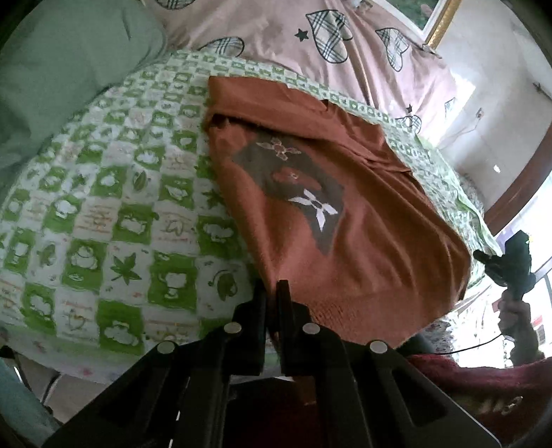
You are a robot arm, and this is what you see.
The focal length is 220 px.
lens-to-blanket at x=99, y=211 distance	16 centimetres.
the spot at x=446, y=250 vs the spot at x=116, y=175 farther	The spot at x=446, y=250.
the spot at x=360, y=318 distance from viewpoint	19 centimetres.
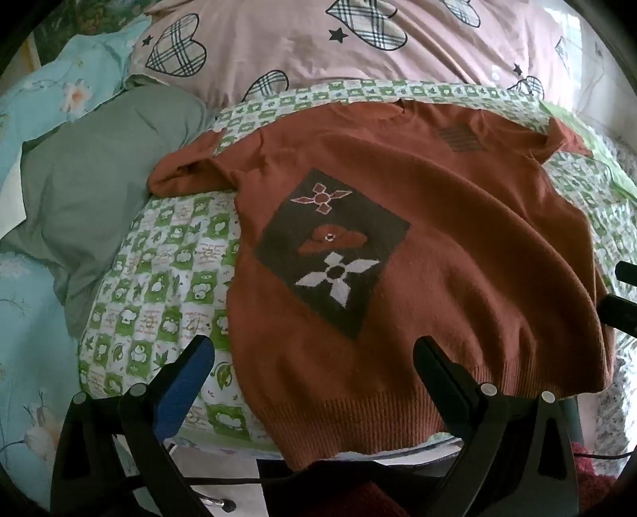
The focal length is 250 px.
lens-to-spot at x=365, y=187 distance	30 centimetres.
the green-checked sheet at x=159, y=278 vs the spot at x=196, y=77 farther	The spot at x=196, y=77.
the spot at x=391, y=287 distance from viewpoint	19 centimetres.
